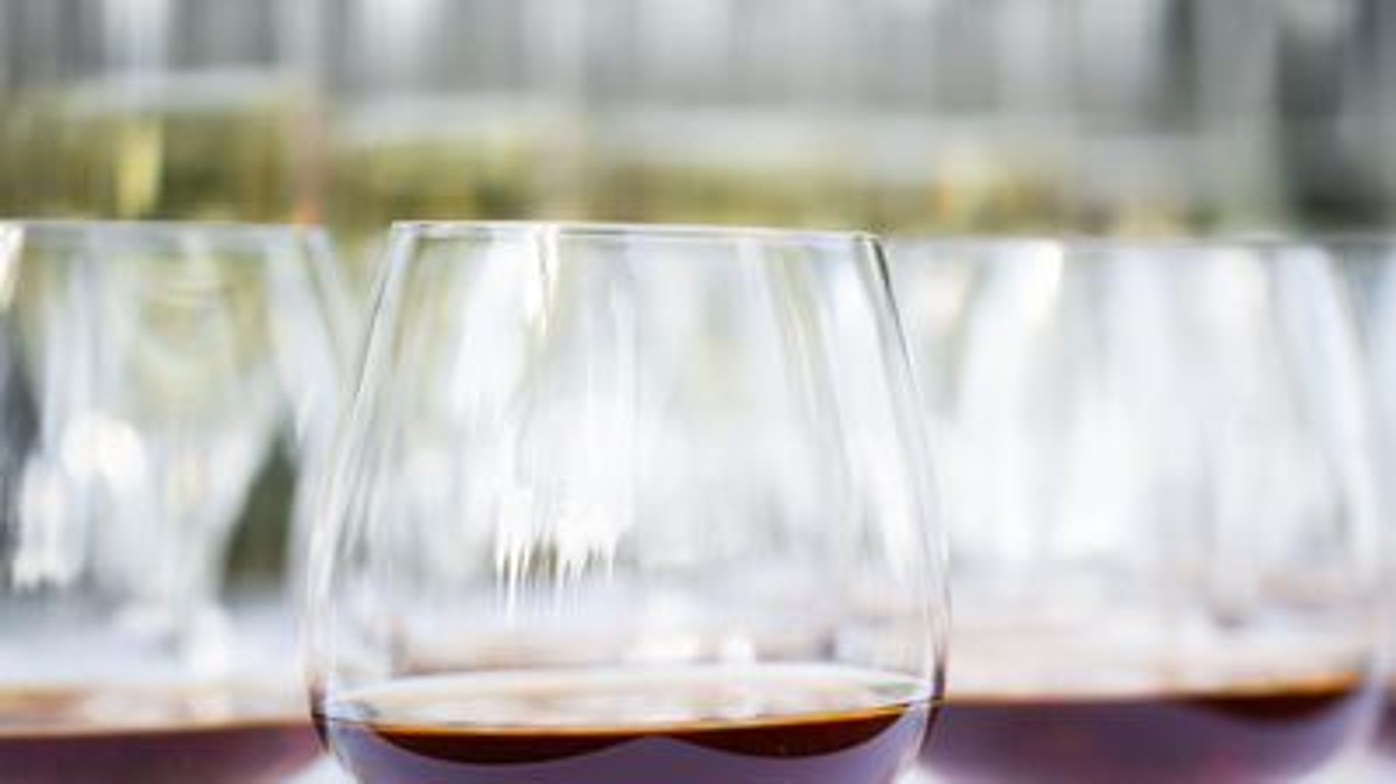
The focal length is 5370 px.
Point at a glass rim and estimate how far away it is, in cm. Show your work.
Pixel: (628, 232)
Opposite edges: (390, 225), (879, 236)
Apparent span = sqrt((879 - 390)**2 + (236 - 225)**2) = 489 px
Real span ~ 7.0 cm
Distance from the camera = focal length * real span / apparent span = 5370 * 7.0 / 489 = 76.9 cm
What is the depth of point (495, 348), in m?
0.767
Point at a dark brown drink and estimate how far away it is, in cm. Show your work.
Pixel: (628, 775)
Opposite edges: (348, 768), (907, 761)
Apparent span = sqrt((907 - 348)**2 + (768 - 761)**2) = 559 px
Real span ~ 8.1 cm
Distance from the camera = focal length * real span / apparent span = 5370 * 8.1 / 559 = 77.8 cm
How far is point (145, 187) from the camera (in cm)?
98.5
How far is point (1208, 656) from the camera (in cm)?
90.2
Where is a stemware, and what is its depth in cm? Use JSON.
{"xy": [624, 617], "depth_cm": 77.4}
